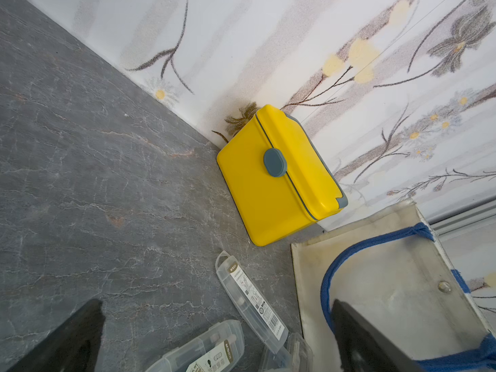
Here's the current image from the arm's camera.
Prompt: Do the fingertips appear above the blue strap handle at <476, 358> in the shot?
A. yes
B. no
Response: A

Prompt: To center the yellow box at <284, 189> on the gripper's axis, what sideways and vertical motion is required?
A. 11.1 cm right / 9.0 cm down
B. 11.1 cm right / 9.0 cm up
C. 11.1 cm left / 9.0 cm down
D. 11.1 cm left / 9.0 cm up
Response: A

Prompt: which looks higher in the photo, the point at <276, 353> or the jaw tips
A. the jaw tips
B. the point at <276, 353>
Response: A

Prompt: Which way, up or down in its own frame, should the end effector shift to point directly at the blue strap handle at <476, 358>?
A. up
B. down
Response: B

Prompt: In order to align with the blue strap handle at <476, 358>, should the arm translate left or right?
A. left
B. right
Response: B

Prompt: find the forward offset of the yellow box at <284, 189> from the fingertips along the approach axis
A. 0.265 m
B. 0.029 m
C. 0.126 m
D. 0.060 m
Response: A

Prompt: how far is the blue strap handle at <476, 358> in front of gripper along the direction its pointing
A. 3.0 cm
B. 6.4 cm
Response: B

